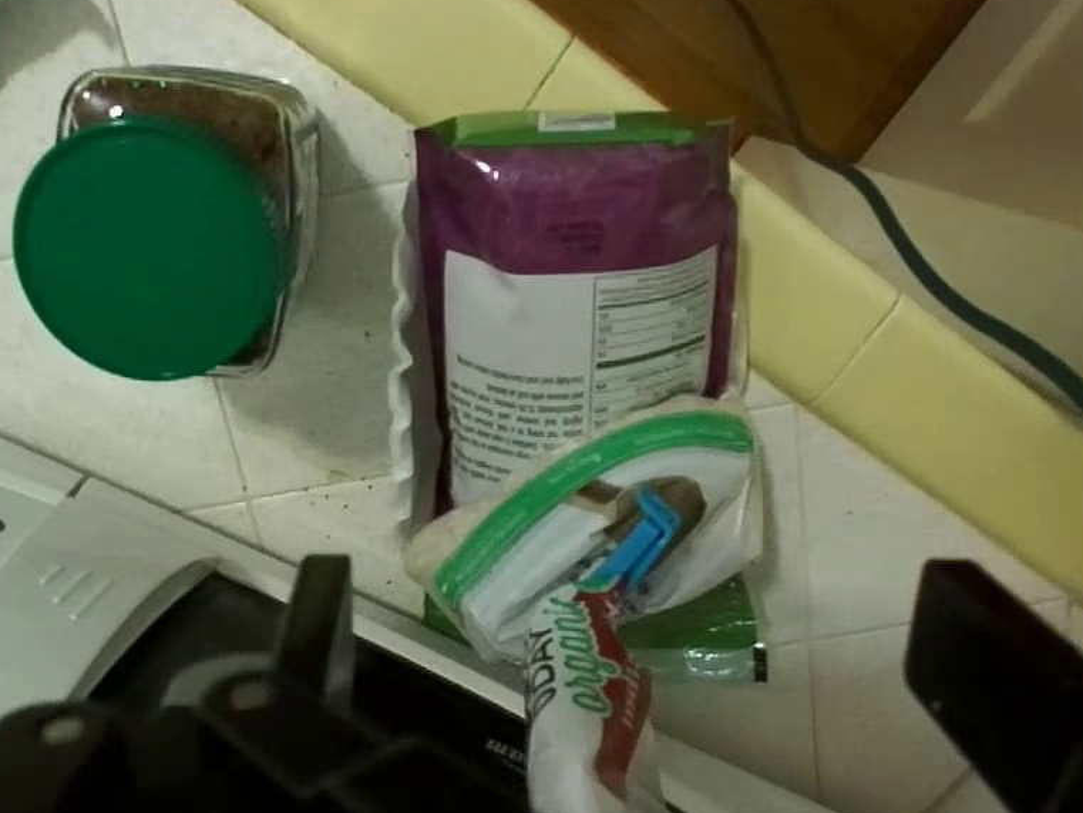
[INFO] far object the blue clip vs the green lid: the blue clip
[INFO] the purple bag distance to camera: 12.3 inches
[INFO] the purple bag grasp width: 4.1 inches
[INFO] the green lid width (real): 2.6 inches
